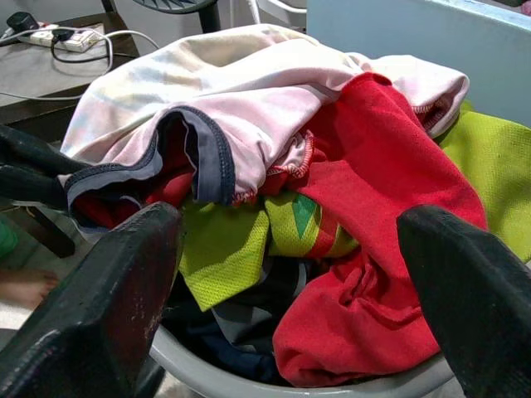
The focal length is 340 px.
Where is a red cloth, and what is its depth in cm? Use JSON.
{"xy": [354, 323], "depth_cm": 19.2}
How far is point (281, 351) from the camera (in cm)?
20.1
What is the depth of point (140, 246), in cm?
7.2
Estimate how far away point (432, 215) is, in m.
0.088
